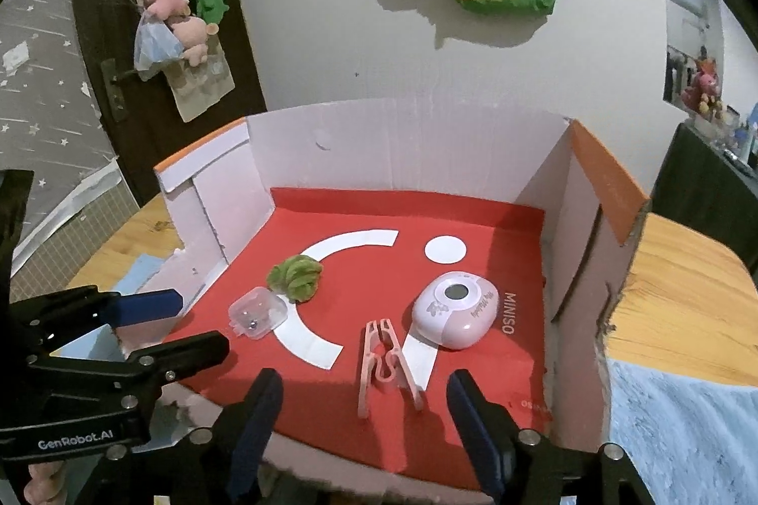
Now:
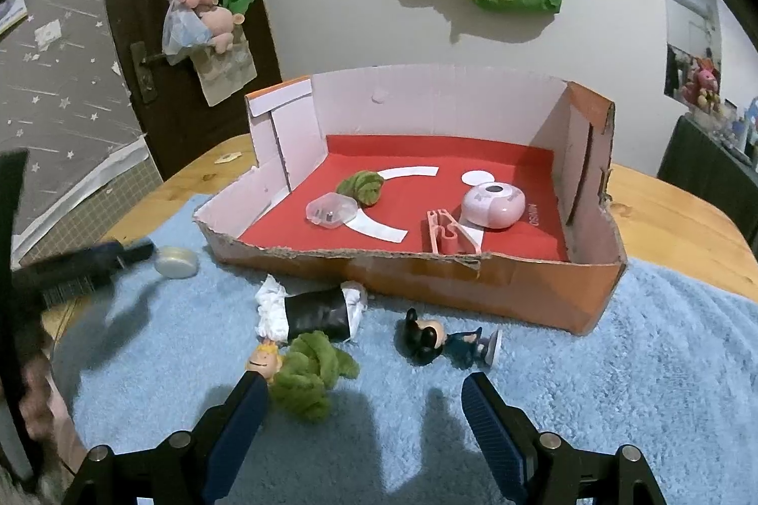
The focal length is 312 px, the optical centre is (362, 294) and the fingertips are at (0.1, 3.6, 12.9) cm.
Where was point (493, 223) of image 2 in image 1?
[450, 344]
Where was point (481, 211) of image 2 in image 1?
[434, 330]
